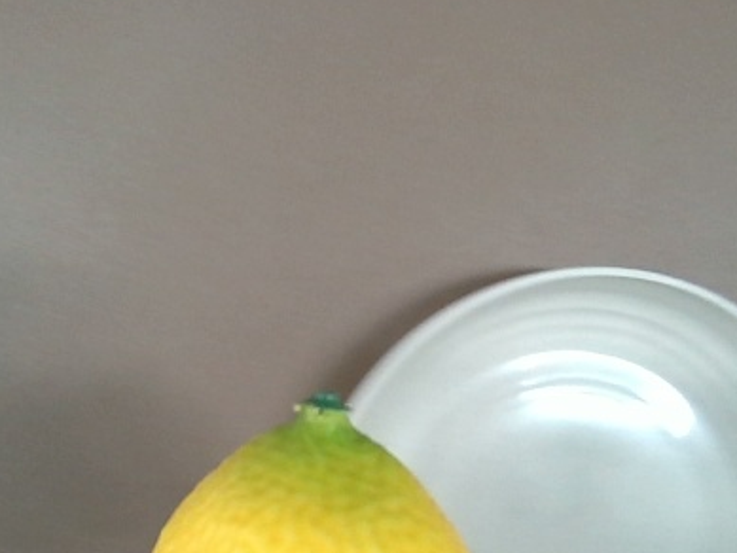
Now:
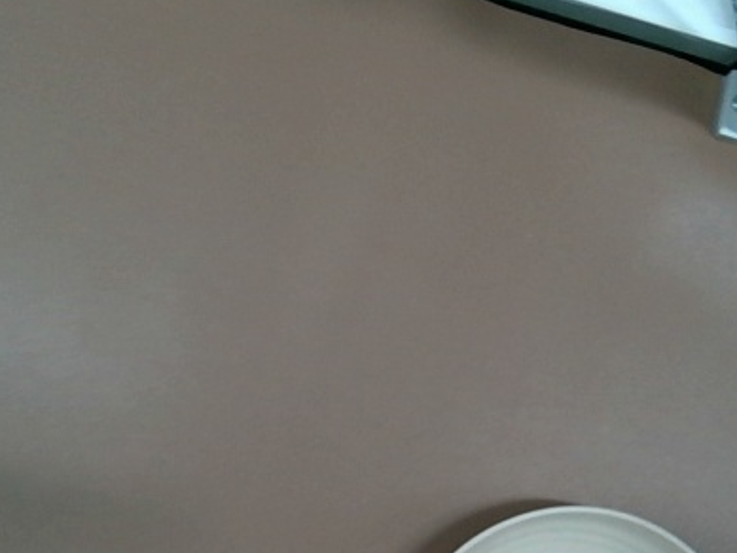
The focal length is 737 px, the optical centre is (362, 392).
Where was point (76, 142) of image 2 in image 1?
out of view
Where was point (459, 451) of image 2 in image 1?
[402, 201]
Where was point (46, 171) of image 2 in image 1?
out of view
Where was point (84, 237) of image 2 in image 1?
out of view
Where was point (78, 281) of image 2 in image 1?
out of view
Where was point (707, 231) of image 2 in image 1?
out of view
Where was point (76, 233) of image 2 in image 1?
out of view
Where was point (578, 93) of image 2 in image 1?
out of view
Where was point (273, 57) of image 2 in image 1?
out of view
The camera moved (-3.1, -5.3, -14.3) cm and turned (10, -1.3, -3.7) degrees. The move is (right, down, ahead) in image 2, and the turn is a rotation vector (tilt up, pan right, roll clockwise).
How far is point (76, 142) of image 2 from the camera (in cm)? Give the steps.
Same point in image 1: out of view, so can't triangulate
Depth ~ 40.2 cm
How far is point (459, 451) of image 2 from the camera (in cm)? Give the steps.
Same point in image 1: (402, 201)
Lens distortion: small
With the camera's turn undone = (402, 201) rotated by (-10, 1.3, 3.7) degrees = (425, 337)
Parallax in y = 337 - 451 = -114 px
Pixels from centre = 337 - 392 = -55 px
Depth = (focal length * move down - pixels from centre * move ahead) / parallax = (737 * (-5.3) - (-55) * (-14.3)) / (-114) = (-3906.1 - 786.5) / (-114) = -4692.6 / (-114) = 41.2 cm
